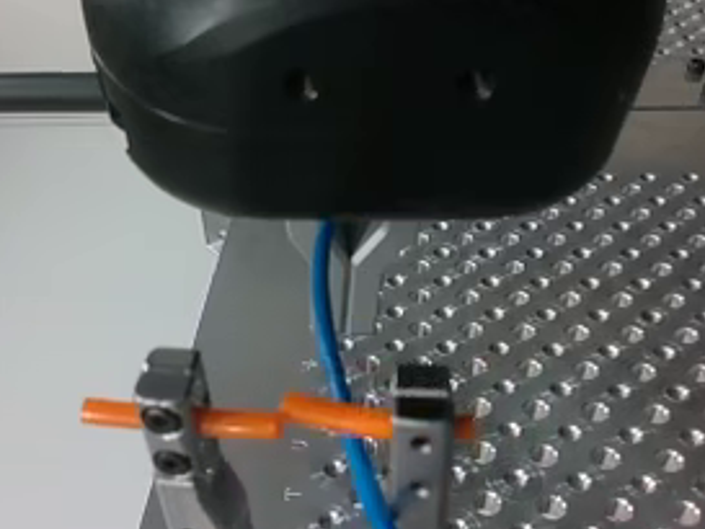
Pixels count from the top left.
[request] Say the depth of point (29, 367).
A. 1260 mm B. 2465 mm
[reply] A
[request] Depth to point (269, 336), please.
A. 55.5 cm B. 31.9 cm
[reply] B
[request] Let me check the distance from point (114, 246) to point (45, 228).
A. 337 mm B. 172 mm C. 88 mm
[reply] B
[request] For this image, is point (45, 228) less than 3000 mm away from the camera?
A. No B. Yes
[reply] B
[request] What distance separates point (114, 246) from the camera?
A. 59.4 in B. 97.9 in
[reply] A
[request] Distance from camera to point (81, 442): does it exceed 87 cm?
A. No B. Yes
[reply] B
